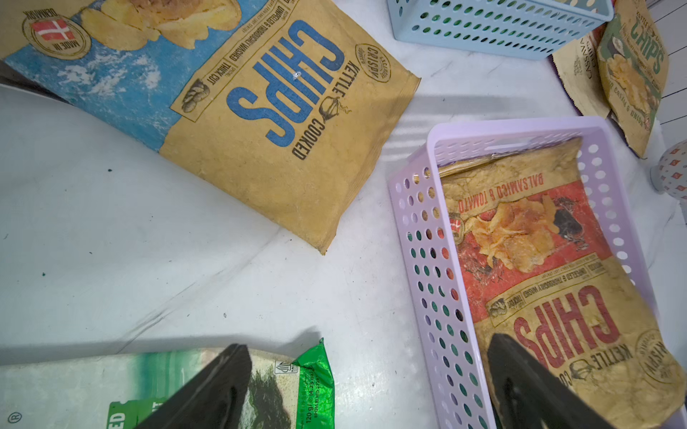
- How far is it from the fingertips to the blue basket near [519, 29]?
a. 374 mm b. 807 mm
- a
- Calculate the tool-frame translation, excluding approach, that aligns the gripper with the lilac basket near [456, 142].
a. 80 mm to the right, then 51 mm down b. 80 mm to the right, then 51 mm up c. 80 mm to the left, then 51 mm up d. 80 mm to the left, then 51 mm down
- b
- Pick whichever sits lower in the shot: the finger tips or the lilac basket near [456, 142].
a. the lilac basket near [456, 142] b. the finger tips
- b
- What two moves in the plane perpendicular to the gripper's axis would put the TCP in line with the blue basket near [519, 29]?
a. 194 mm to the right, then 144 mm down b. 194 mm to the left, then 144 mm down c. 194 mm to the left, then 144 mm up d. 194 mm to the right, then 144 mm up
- d
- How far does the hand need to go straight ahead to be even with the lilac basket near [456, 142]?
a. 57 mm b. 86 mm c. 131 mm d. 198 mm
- c
